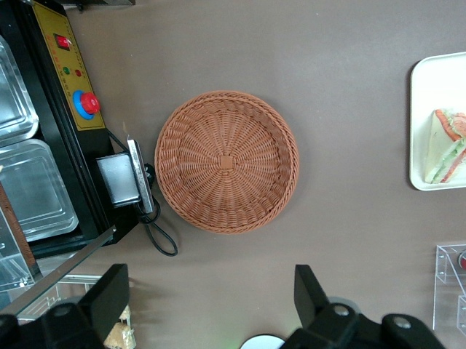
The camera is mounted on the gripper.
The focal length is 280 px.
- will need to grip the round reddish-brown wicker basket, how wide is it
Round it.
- ~29 cm.
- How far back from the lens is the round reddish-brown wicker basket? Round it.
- ~60 cm.
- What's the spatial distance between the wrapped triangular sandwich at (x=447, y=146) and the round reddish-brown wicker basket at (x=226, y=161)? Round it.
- ~41 cm.
